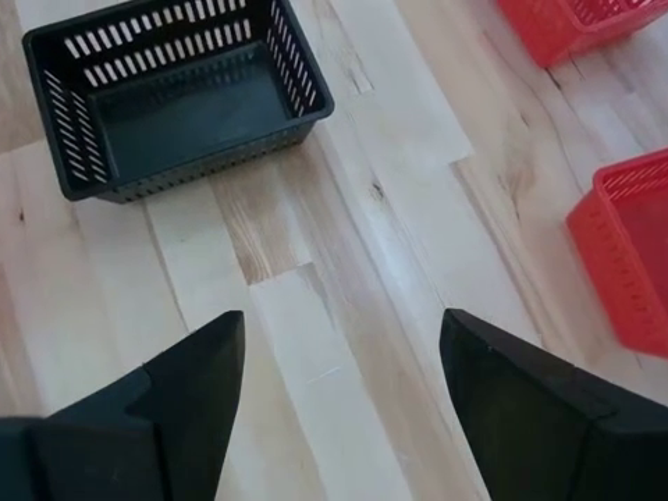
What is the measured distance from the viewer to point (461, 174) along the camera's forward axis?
31.3 centimetres

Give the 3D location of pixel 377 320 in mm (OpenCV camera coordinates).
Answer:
(26, 44, 283)

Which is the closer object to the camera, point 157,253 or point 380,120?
point 157,253

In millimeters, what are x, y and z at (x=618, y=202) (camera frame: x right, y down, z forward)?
(188, -32, 313)

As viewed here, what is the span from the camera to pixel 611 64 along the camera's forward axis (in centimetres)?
34.4

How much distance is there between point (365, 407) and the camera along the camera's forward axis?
0.27 meters

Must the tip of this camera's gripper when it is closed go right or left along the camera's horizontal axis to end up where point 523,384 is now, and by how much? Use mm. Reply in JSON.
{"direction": "right", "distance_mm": 28}

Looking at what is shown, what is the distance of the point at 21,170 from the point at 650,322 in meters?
0.39

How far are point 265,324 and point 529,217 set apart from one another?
7.38 inches

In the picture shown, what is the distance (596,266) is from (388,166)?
14.3 cm

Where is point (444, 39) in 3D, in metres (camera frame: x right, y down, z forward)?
(0.081, -0.155, 0.339)

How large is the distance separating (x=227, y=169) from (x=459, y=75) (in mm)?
180

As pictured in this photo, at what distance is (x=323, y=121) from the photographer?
12.39 inches

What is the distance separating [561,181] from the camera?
1.043 feet

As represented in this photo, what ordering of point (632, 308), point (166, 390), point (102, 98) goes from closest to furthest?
1. point (166, 390)
2. point (632, 308)
3. point (102, 98)

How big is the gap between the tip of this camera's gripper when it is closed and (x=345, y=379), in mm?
173

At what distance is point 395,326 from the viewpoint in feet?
0.93

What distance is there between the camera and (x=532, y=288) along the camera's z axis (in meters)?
0.30

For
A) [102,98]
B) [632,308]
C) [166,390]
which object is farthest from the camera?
[102,98]

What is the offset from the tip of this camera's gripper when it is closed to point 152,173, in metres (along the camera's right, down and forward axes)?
(-0.104, -0.063, 0.136)

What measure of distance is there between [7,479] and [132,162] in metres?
0.29

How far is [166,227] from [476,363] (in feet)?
0.79

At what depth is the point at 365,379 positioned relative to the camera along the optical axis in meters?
0.27

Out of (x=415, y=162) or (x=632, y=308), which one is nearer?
(x=632, y=308)

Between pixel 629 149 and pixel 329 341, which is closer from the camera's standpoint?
pixel 329 341

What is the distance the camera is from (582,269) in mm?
303

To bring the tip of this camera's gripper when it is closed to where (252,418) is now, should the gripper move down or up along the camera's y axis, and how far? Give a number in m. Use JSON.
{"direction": "down", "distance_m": 0.079}
